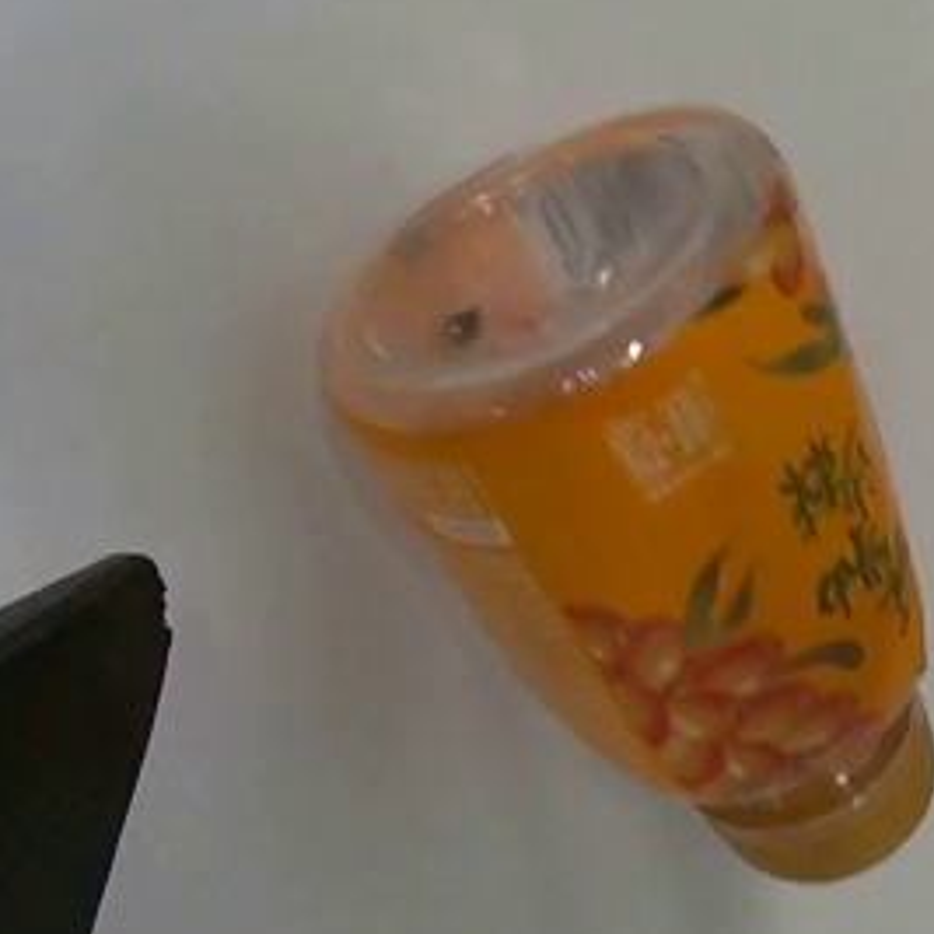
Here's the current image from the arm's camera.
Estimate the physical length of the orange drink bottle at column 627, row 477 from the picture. Approx. 11.2 cm.
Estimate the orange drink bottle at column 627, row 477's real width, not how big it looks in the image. Approx. 5.4 cm.
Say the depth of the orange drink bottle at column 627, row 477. Approx. 14.8 cm.
